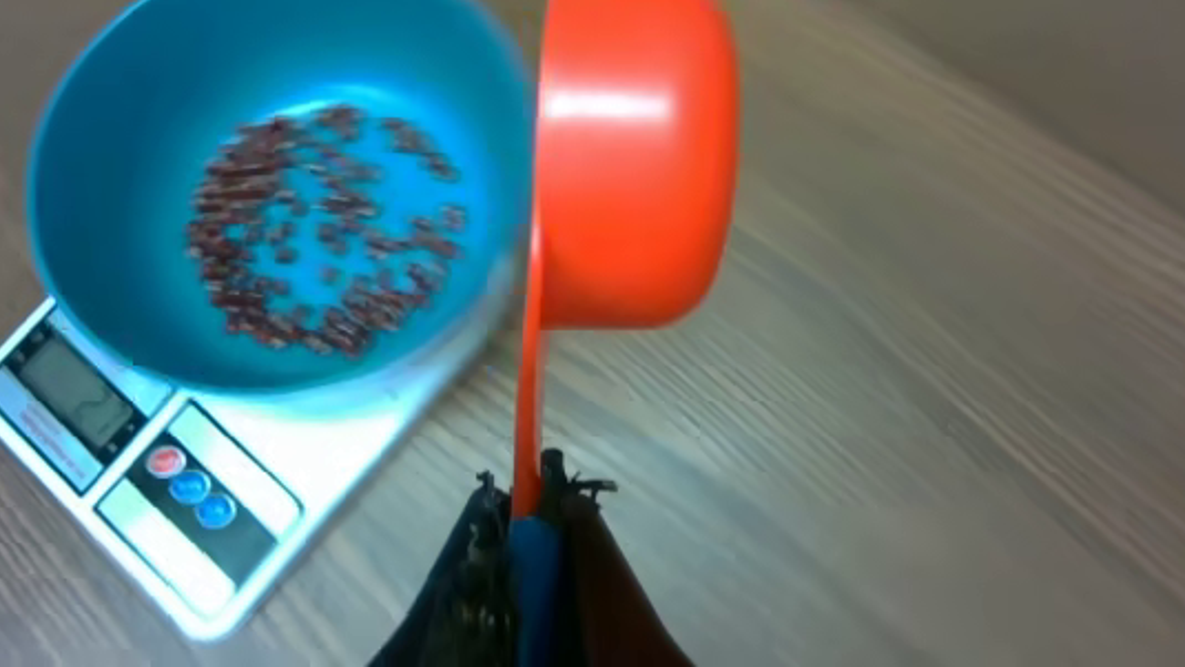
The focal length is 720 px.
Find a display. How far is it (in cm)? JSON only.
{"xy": [63, 380], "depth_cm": 29.2}
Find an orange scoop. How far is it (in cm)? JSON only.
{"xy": [639, 83], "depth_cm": 9.8}
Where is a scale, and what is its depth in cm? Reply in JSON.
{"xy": [200, 481], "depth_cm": 27.9}
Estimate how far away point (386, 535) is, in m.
0.292
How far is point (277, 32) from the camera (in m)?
0.287
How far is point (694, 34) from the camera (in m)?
0.102
